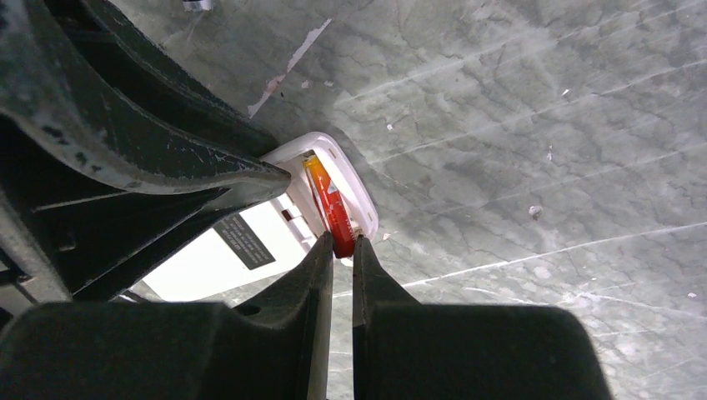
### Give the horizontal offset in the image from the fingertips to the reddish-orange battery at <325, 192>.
About 8 mm left.

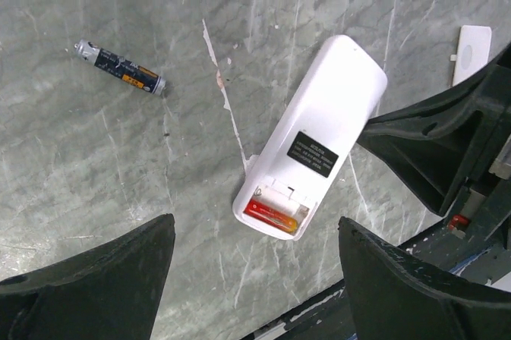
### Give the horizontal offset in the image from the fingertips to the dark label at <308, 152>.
About 31 mm right.

